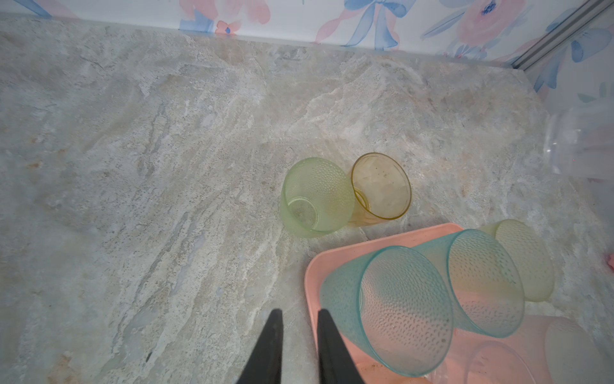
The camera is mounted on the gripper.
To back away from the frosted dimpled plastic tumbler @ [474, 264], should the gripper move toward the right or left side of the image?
left
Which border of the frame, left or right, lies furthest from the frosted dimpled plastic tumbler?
left
